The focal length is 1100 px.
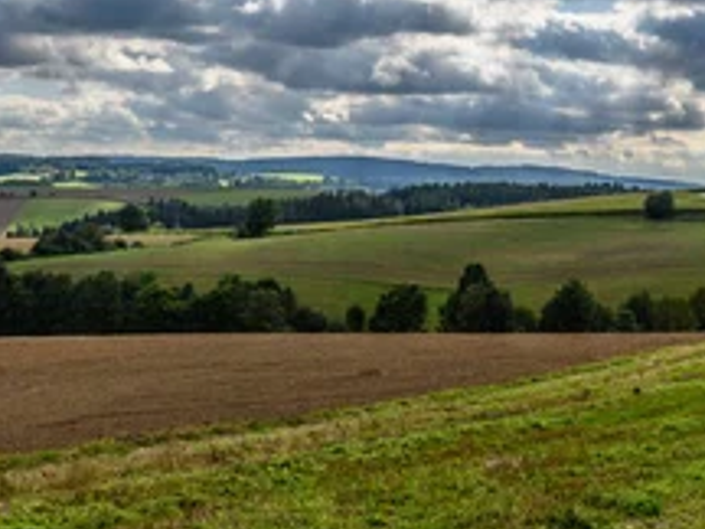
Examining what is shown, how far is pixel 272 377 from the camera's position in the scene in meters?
49.7

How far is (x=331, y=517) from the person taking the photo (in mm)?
17355

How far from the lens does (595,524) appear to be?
55.4ft

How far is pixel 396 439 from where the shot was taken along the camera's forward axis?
26.7m

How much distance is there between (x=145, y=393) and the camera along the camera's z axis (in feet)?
147

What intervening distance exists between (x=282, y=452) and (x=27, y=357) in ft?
128

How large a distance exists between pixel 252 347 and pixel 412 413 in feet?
102

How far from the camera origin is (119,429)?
3562 cm

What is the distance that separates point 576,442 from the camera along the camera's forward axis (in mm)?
24153

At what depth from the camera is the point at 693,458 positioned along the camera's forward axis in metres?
22.2

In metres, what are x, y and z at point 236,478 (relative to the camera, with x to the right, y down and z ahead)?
(-2.28, 4.17, 21.19)

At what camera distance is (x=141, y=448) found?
30.8 m

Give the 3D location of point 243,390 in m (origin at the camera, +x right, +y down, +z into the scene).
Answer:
(-4.59, 5.25, 45.28)

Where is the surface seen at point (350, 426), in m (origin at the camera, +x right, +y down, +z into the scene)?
(-0.10, 4.71, 31.87)
